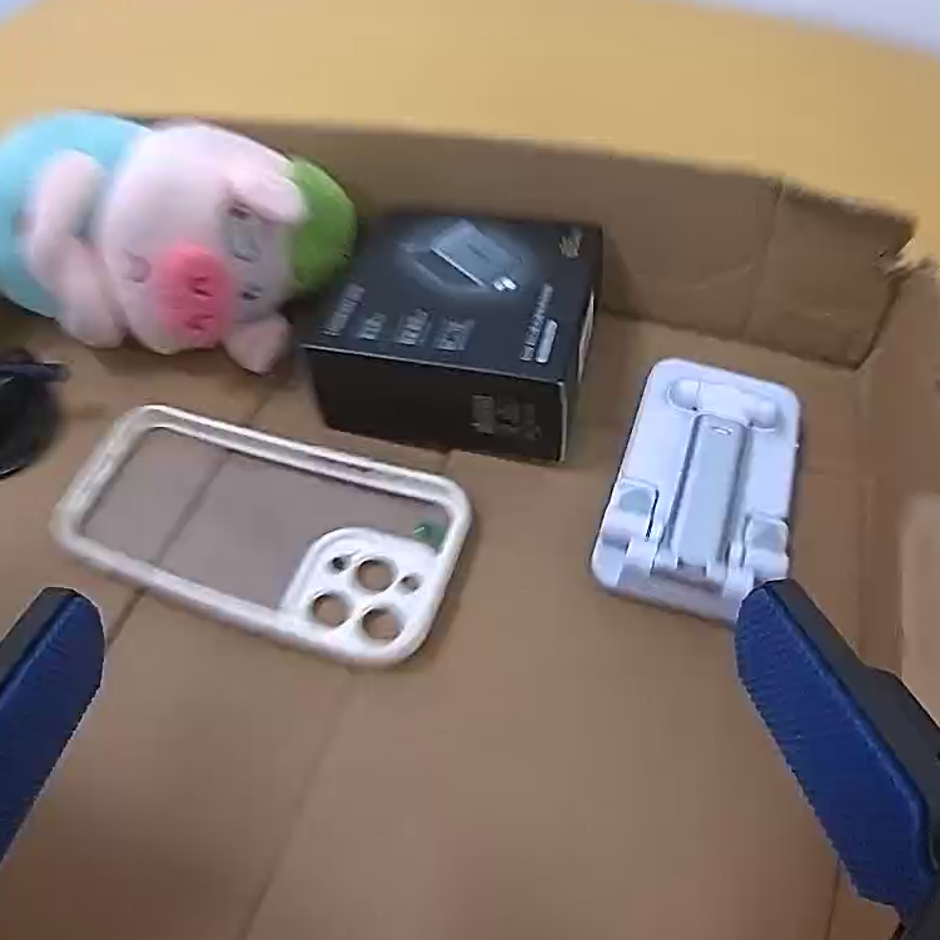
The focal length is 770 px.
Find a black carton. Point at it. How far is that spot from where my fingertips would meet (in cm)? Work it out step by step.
Where the fingertips would meet: pixel (422, 576), depth ≈ 12.9 cm
Black carton: pixel (459, 329), depth ≈ 27.8 cm
Ahead = object depth - fingertip depth = 27.8 - 12.9 = 14.9 cm
Right of the fingertips ≈ 1.5 cm
Down from the fingertips ≈ -4.9 cm
Distance = √(ahead² + right² + down²) = √(14.9² + 1.5² + (-4.9)²) = 15.8 cm
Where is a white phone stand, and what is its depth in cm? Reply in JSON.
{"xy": [704, 498], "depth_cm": 24.7}
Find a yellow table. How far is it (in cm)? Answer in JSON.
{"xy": [541, 48], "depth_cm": 59.4}
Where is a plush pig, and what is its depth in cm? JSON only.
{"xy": [153, 235], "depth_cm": 29.3}
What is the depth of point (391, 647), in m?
0.233
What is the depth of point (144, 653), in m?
0.239
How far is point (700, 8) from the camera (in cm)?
67.9
